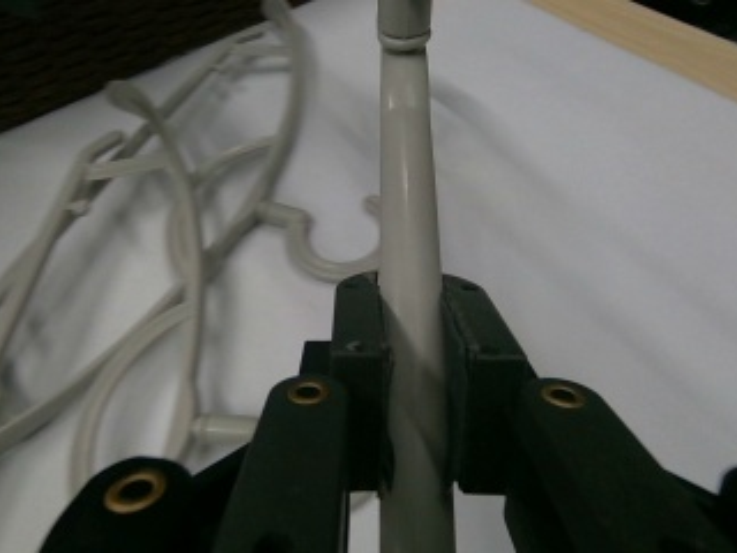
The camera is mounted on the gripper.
how about the surface at 270,321, is it farther than 5 inches from the camera
yes
Estimate how far the surface at 284,531 lies from the surface at 192,376 in the physical scene. No need to be exact. Write numbers in words.
eight inches
Which of the surface at 438,77 and the surface at 284,531 is at the front, depth-wise?
the surface at 284,531
Tell me the distance between the surface at 332,44 and the surface at 270,321. No need to be exact. Write numbers in words.
ten inches
what is distance of the surface at 332,44 to the camera
No need to be exact. Write numbers in words.
sixteen inches
Can you tell how far the surface at 192,376 is from the camera? No need to be exact. Write numbers in words.
nine inches
